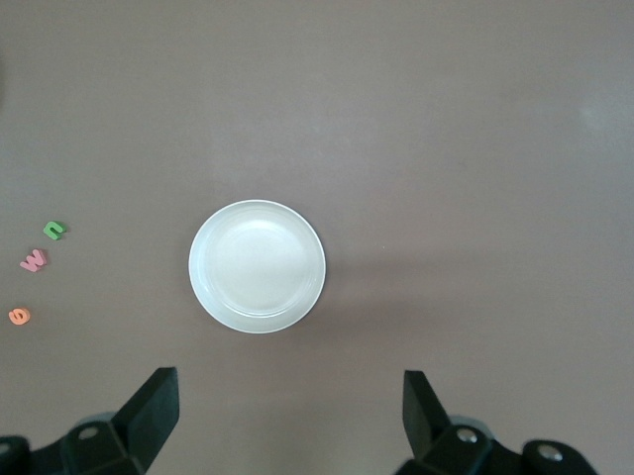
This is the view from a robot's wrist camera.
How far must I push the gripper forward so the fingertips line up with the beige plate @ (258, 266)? 16.4 in
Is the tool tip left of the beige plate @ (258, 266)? no
